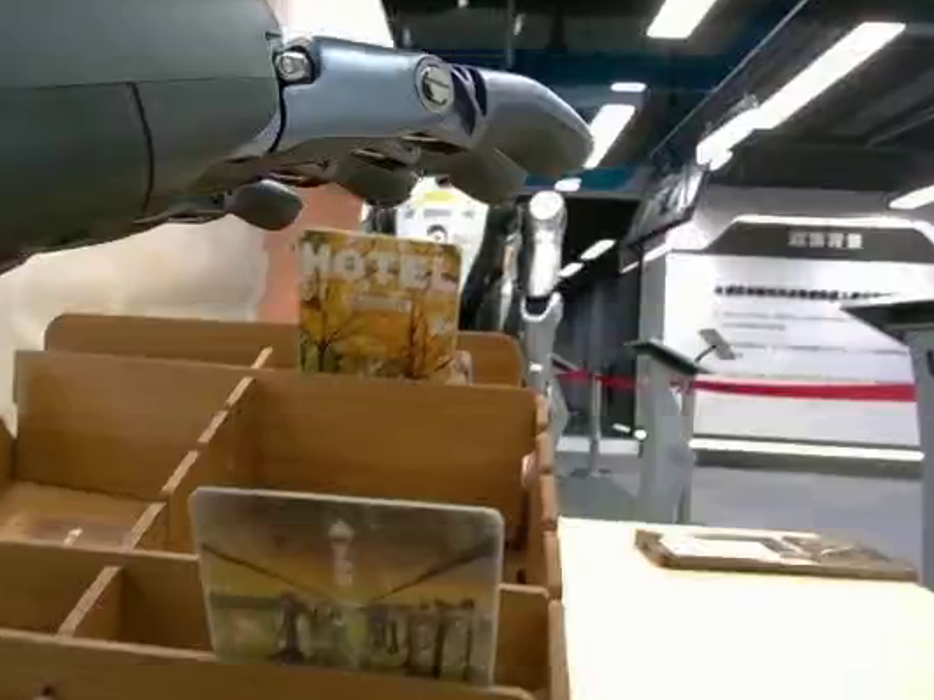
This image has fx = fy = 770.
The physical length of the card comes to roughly 0.054 m.
